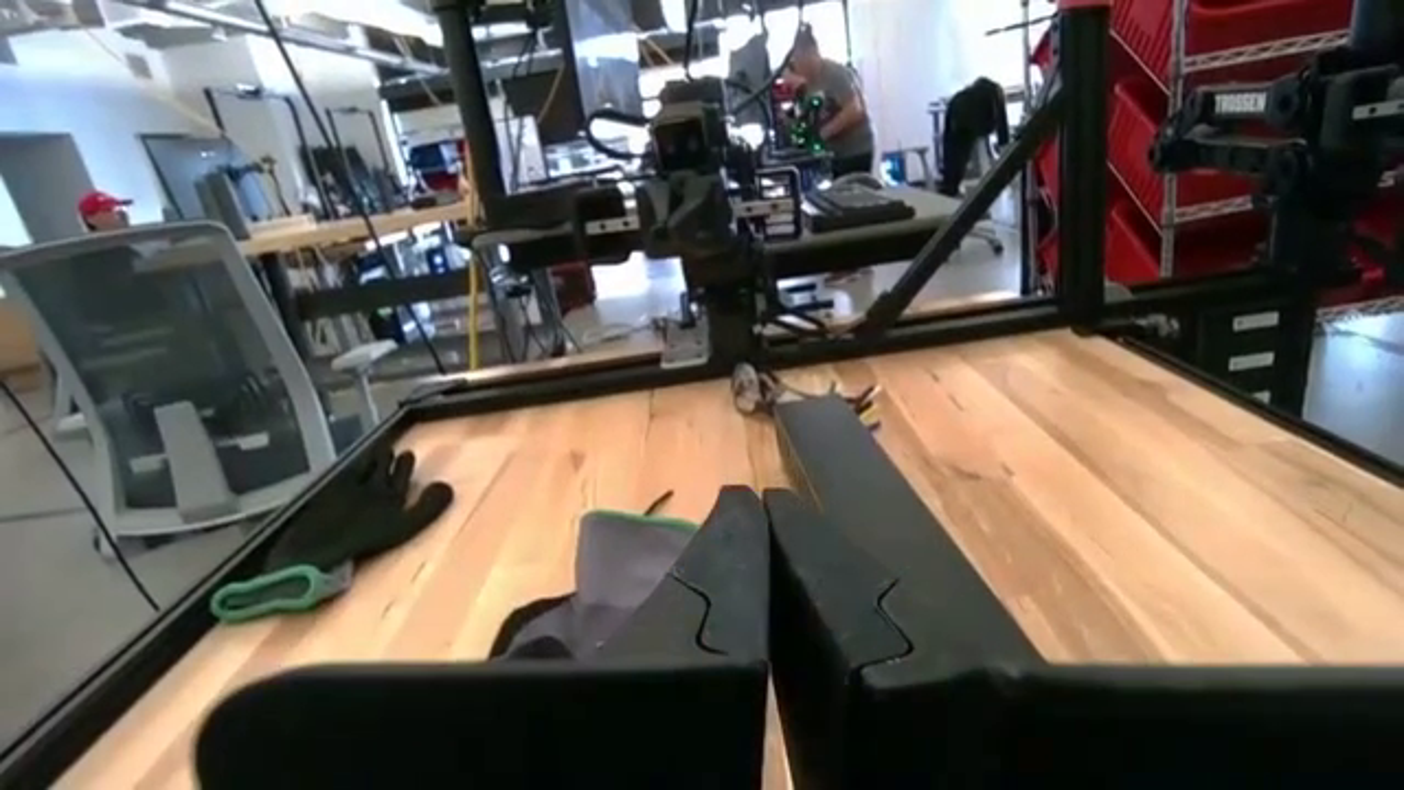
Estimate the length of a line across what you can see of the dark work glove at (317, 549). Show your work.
Actual size ≈ 16.7 cm
Opposite edges: (224, 620), (412, 479)
Size in pixels = sqrt((412 - 224)^2 + (620 - 479)^2) = 235 px
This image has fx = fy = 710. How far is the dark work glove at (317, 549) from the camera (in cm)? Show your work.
Distance = focal length * actual size / size in pixels = 710 * 16.7 / 235 = 50.5 cm
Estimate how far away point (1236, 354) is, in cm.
71.4
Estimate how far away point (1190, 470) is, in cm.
43.0
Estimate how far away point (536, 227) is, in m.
0.656
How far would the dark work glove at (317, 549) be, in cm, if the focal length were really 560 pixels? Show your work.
Distance = focal length * actual size / size in pixels = 560 * 16.7 / 235 = 39.8 cm
